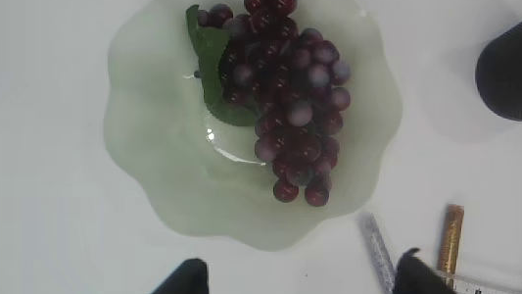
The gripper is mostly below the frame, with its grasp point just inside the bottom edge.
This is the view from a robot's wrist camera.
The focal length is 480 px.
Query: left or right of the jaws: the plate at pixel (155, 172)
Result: left
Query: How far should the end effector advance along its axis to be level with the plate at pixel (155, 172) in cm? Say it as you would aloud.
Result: twenty-three centimetres
